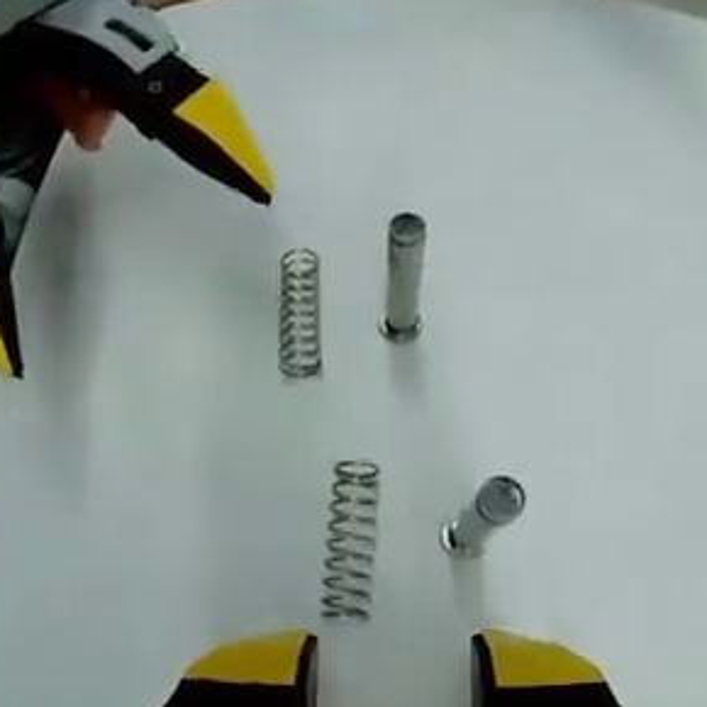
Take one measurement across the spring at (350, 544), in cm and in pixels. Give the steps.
Actual size ≈ 5.5 cm
Edge pixels: (345, 619), (357, 461)
Size in pixels = √((357 - 345)² + (619 - 461)²) = 158 px
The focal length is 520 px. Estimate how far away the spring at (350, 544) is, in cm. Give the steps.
Distance from the camera = focal length · actual size / size in pixels = 520 · 5.5 / 158 = 18.1 cm
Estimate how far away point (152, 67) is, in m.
0.144
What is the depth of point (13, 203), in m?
0.230
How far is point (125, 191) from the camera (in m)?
0.242
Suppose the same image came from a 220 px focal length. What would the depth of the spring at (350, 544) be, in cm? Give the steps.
Distance from the camera = focal length · actual size / size in pixels = 220 · 5.5 / 158 = 7.7 cm
